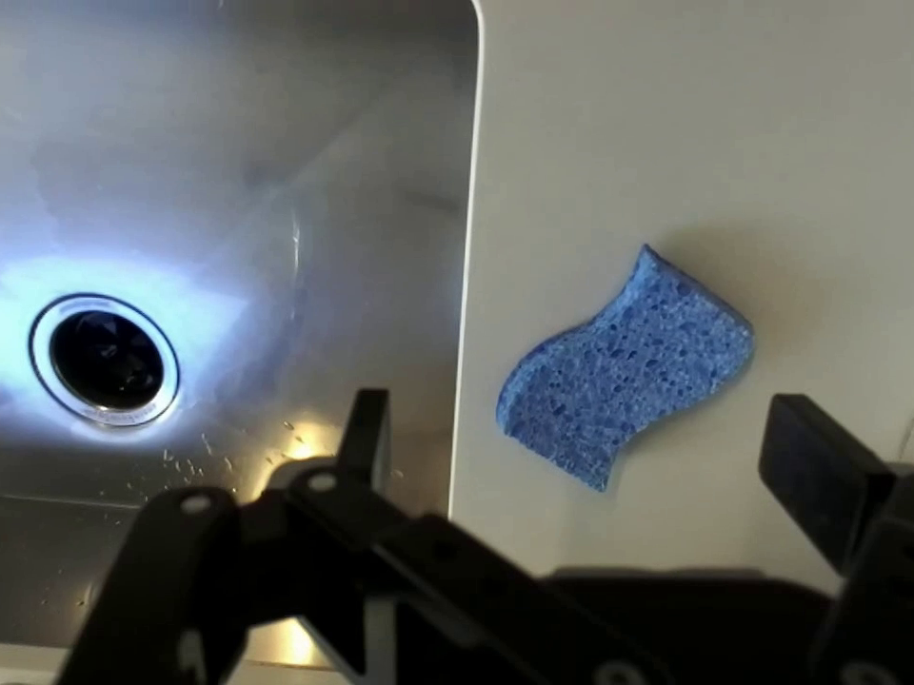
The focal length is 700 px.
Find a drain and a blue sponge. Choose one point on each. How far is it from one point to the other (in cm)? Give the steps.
Drain: pixel (98, 345), depth ≈ 55.9 cm
Blue sponge: pixel (631, 367), depth ≈ 32.5 cm
Gap across the image ≈ 36.4 cm
Depth gap = 55.9 − 32.5 = 23.4 cm
Distance = √(gap across the image² + depth gap²) = √(36.4² + 23.4²) = 43.3 cm
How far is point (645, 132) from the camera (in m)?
0.289
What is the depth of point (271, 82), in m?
0.446
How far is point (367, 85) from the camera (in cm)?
44.4
